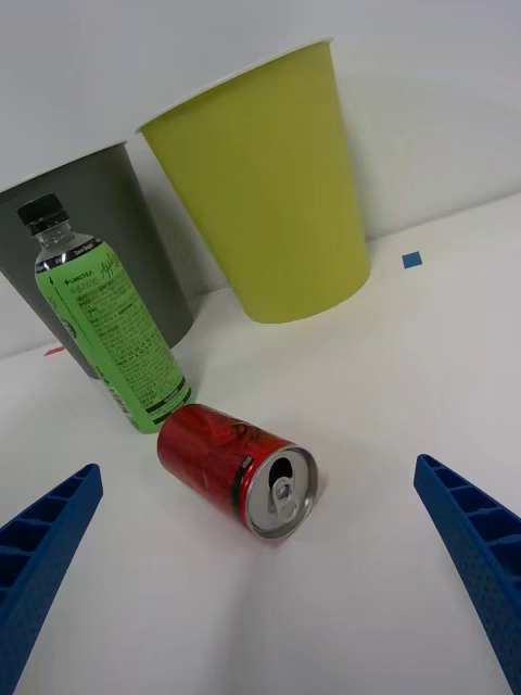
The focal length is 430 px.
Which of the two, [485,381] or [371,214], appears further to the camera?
[371,214]

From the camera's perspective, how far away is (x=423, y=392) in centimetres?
29.3

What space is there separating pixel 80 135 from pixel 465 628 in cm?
63.4

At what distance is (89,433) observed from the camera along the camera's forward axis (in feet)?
1.389

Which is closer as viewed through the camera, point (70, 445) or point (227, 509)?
point (227, 509)

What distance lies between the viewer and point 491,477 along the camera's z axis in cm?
22.1

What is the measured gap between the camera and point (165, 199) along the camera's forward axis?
1.926ft

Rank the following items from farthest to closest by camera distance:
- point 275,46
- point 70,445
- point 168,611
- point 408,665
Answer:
point 275,46 > point 70,445 > point 168,611 > point 408,665

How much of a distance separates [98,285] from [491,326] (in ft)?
0.985

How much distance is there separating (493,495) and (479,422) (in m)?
0.052

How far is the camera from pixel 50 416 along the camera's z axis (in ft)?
1.619

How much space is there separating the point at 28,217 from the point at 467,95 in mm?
476

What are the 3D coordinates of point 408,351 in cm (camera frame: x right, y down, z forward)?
(11.9, 0.2, 33.9)

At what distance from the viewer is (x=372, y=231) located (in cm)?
57.3

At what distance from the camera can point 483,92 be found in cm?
47.3

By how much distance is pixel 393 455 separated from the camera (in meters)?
0.258

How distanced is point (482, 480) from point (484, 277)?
232mm

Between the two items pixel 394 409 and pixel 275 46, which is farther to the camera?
pixel 275 46

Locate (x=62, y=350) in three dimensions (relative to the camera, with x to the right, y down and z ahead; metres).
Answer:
(-0.322, 0.003, 0.696)

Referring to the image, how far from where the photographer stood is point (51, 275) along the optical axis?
0.310 meters

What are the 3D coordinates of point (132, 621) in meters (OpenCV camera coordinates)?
(-0.069, 0.149, 0.230)

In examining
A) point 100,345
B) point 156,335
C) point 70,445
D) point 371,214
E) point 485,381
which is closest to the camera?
point 485,381

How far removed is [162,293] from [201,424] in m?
0.283
